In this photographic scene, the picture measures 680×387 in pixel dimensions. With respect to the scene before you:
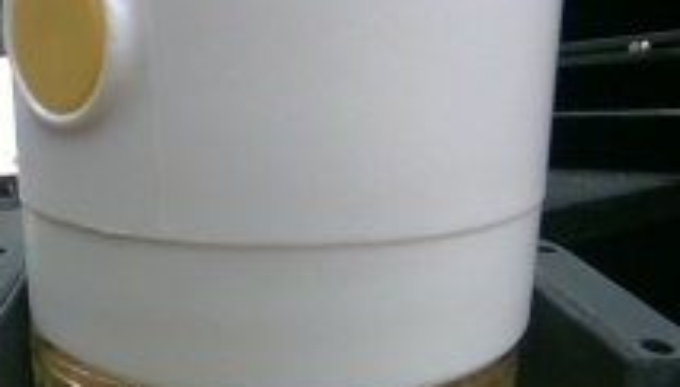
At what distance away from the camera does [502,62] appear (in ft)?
0.216

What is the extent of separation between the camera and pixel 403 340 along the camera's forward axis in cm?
6.6

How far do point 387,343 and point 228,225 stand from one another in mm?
19

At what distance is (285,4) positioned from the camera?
56 millimetres

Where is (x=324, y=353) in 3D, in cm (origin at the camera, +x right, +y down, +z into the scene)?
(-0.2, 1.4, 6.3)

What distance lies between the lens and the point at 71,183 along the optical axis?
0.204ft

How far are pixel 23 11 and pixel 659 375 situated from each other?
72 mm

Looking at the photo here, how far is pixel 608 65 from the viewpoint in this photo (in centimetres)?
104.9

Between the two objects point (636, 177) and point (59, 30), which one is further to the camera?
point (636, 177)

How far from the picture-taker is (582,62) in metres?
1.054

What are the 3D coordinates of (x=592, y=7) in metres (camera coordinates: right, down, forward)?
(0.339, -0.255, 1.051)

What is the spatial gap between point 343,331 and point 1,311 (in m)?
0.040

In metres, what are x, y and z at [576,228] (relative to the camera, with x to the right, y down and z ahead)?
(0.079, 0.013, 0.258)

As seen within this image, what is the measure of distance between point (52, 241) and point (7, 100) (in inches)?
71.56

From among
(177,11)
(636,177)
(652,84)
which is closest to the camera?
(177,11)

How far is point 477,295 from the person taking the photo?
71 millimetres

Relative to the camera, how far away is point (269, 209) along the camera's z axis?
5.9cm

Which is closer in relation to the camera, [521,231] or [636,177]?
[521,231]

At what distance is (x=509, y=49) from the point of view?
0.218 feet

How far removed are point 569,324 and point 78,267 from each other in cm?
5.6

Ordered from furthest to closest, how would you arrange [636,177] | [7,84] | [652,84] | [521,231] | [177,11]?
[7,84] > [652,84] > [636,177] > [521,231] > [177,11]
